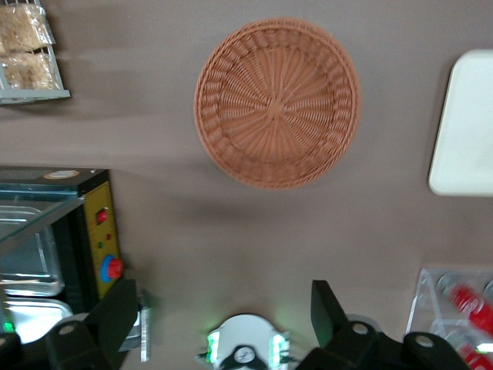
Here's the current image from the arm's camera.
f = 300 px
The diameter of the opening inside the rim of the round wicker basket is 275 mm.
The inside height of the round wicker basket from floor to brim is 47 mm.
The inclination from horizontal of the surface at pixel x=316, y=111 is 3°.
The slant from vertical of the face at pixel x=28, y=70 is 76°.
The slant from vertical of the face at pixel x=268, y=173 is 42°.
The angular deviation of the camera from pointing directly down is 18°.
